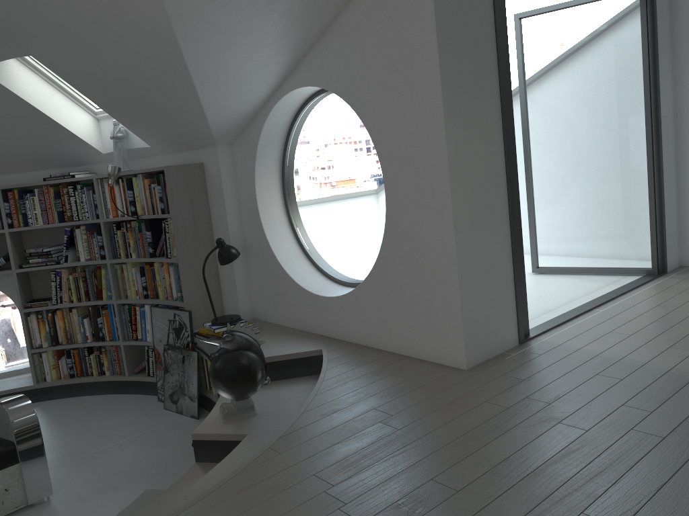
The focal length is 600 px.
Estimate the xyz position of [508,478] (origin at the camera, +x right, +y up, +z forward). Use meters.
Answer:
(0.61, -0.89, 2.23)

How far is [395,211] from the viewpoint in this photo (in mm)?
3577

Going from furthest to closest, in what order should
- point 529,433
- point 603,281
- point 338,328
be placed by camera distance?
point 603,281 > point 338,328 > point 529,433

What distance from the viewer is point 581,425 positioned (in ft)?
8.43

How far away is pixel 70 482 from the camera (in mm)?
4012

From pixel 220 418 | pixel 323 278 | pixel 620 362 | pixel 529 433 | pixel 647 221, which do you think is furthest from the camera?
pixel 647 221

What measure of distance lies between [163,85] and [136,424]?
8.97 ft

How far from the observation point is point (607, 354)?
3.36m

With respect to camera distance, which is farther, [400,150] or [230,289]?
[230,289]

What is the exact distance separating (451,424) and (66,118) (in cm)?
424

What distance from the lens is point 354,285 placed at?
4396 millimetres

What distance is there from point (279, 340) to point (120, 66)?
2167 millimetres

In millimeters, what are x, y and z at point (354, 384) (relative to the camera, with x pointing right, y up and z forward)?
(54, -808, 3331)

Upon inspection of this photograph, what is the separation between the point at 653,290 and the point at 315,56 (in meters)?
3.08

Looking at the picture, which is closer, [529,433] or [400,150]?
[529,433]

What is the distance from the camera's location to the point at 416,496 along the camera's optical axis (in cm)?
218

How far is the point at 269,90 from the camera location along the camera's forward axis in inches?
167

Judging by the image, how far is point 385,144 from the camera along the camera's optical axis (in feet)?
11.6

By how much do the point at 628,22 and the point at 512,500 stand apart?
86.0 feet

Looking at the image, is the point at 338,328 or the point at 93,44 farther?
the point at 338,328

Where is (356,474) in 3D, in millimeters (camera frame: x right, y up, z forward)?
(47, -935, 2373)

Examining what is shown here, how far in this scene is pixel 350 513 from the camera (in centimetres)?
212

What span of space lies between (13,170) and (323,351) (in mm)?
3719
